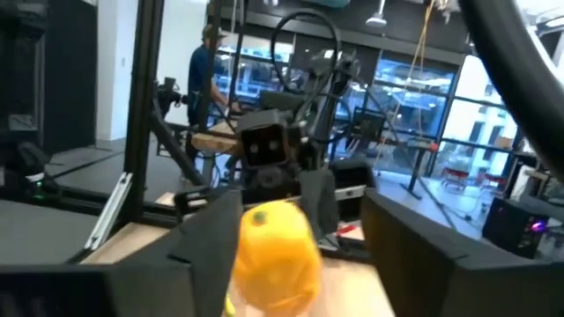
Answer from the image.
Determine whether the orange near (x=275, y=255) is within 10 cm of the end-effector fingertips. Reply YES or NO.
YES.
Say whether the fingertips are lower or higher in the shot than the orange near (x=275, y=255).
Higher.
